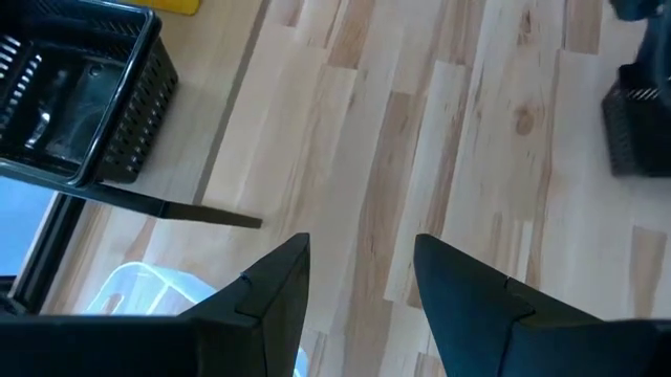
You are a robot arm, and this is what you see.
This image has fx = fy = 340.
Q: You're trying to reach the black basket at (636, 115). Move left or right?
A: I'm going with right.
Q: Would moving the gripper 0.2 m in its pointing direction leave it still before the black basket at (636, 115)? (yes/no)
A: Yes
